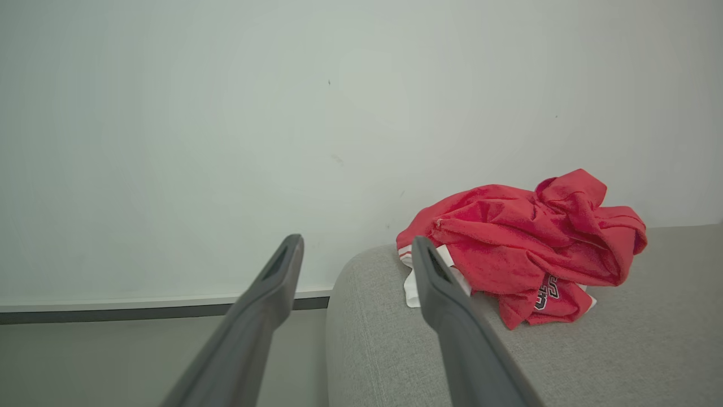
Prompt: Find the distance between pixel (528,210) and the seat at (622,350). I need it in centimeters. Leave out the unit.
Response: 16.1

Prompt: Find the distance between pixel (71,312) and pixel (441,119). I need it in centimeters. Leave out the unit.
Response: 107.2

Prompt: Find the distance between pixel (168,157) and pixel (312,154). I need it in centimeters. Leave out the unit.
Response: 30.8

